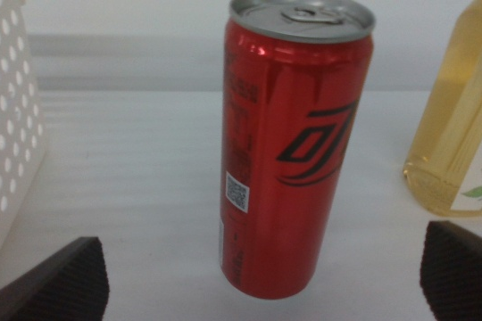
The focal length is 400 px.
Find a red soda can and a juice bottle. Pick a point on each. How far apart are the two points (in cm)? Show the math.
Red soda can: pixel (298, 44), depth ≈ 13.5 cm
Juice bottle: pixel (467, 160), depth ≈ 24.8 cm
Difference in the image plane ≈ 12.3 cm
Depth difference = 24.8 - 13.5 = 11.3 cm
Total distance = sqrt(difference in the image plane^2 + depth difference^2) = sqrt(12.3^2 + 11.3^2) = 16.7 cm
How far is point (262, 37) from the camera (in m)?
0.14
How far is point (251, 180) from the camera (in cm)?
17.2
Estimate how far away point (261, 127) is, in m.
0.15
